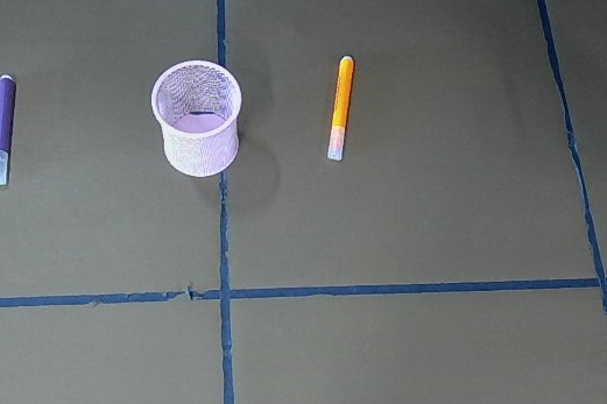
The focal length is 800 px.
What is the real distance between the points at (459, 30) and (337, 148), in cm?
22.7
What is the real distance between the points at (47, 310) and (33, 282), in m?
0.034
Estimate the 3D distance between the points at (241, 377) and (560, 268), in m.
0.362
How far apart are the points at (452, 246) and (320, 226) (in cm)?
14.4
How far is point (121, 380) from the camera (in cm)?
79.9
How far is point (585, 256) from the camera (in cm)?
87.6
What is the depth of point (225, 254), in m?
0.850
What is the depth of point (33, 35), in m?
0.956
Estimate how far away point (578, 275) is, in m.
0.865
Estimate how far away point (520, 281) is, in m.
0.852
